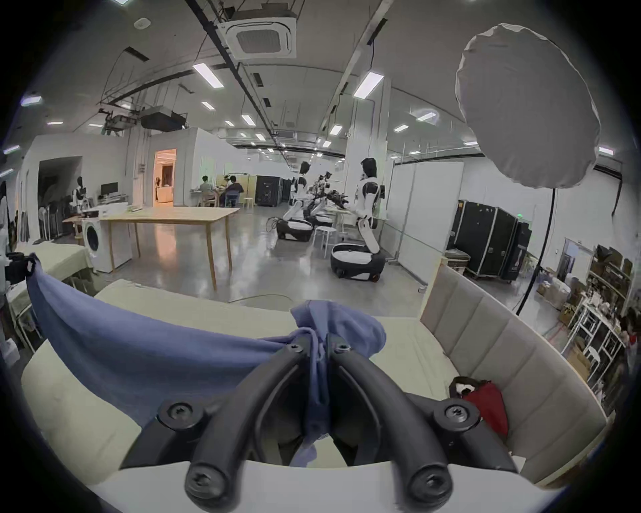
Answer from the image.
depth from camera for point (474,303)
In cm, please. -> About 59.2cm.
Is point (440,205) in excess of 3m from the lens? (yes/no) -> no
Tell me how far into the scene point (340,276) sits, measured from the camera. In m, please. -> Point (340,276) sits about 2.413m away.
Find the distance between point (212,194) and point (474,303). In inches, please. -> approx 259.9in
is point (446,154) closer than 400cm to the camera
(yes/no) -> no
